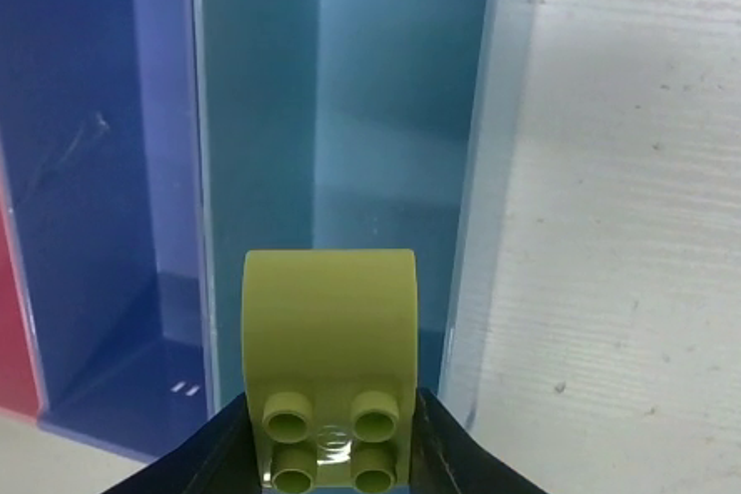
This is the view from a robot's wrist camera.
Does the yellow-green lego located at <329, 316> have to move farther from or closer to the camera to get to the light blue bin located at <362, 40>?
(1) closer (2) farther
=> 2
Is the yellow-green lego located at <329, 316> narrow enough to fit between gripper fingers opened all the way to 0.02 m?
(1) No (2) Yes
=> 1
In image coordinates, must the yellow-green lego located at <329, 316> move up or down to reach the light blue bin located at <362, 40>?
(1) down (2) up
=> 2
